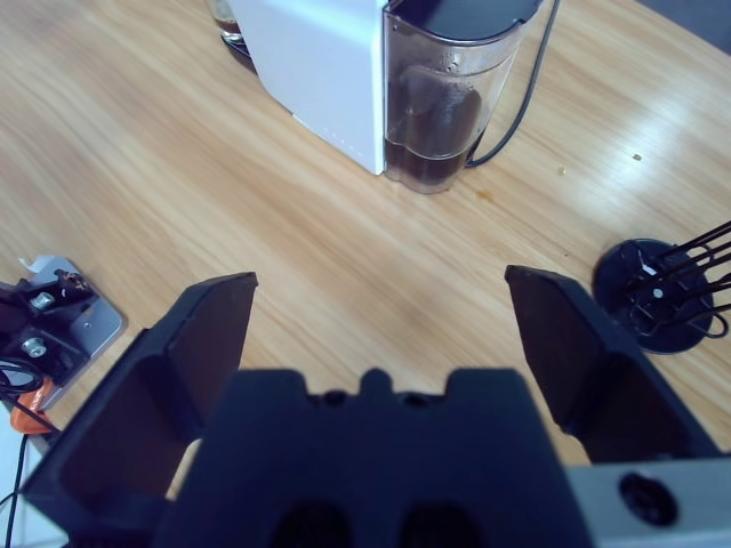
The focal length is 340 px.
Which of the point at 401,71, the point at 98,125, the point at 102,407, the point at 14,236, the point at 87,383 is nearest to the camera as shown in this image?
the point at 102,407

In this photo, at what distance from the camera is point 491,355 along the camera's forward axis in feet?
1.03

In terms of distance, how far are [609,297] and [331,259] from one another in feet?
0.88

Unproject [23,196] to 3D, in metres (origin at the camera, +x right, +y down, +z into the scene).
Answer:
(-0.395, -0.105, 0.368)

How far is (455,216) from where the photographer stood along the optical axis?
35.2cm

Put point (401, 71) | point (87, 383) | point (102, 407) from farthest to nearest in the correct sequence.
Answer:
point (87, 383) > point (401, 71) > point (102, 407)

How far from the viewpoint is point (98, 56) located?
422mm

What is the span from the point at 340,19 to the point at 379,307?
224mm

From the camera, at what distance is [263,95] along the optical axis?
1.307 feet

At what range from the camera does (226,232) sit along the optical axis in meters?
0.35

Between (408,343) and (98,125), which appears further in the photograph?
(98,125)

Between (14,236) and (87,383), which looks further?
(14,236)

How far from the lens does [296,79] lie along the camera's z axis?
0.32 m

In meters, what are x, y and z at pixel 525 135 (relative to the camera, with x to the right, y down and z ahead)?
(0.167, -0.172, 0.375)

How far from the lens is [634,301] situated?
1.030ft

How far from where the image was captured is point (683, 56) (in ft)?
1.31

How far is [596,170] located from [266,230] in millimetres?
356

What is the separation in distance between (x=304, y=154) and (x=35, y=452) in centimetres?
38.7

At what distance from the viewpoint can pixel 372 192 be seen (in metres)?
0.36

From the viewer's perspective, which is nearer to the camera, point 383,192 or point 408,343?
point 408,343

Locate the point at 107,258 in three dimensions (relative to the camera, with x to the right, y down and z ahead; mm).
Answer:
(-274, -33, 346)

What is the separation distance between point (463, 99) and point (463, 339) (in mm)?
198

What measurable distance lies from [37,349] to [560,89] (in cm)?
58.9
